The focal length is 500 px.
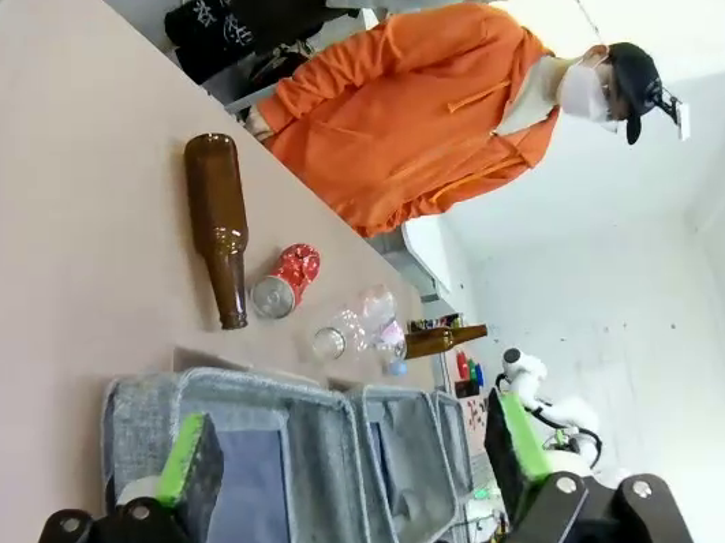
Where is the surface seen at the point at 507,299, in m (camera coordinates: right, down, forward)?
(1.137, 0.215, 3.771)

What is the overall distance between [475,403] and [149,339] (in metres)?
2.20

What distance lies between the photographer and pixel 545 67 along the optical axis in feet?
3.02

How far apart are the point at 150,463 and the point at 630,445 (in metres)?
3.49

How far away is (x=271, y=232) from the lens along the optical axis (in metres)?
0.62

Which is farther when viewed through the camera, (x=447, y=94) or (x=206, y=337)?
(x=447, y=94)

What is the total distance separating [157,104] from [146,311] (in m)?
0.22

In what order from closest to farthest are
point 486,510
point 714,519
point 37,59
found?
point 37,59 < point 486,510 < point 714,519

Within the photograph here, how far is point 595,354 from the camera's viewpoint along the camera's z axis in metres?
3.31

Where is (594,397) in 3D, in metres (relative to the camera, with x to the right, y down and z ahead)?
(1.664, 0.885, 3.189)

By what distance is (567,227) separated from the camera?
363.9 centimetres

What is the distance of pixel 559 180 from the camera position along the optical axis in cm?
323.2

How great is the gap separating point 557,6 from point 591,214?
1.77 m

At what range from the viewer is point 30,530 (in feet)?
0.73

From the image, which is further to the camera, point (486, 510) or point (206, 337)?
point (486, 510)

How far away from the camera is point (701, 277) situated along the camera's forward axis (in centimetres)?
315.8

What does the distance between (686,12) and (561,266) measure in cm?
214.4

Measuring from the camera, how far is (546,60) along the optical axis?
921 mm

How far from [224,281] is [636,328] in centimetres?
354.7

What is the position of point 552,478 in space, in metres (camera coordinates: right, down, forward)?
(0.041, 0.044, 0.095)

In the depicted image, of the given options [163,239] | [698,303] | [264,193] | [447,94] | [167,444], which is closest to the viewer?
[167,444]

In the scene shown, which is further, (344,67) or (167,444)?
(344,67)

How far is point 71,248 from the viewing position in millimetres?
318
